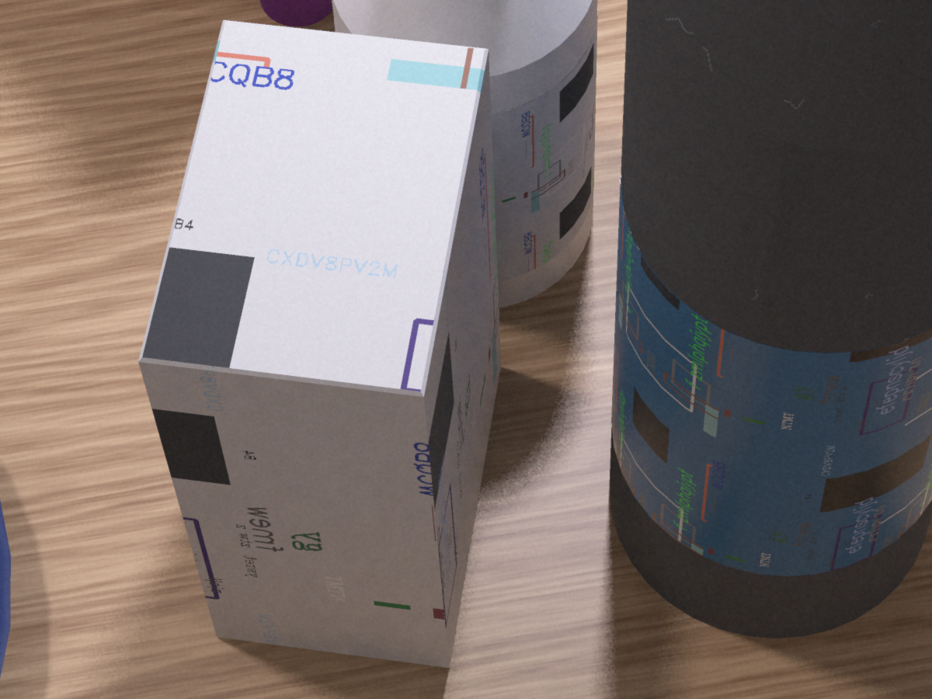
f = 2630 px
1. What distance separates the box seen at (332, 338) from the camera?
~57.5 cm
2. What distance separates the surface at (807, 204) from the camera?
~51.7 cm
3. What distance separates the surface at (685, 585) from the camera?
~69.1 cm
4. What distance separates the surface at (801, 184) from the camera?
~51.2 cm
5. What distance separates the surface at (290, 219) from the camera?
~59.0 cm
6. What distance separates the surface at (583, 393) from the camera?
~74.0 cm
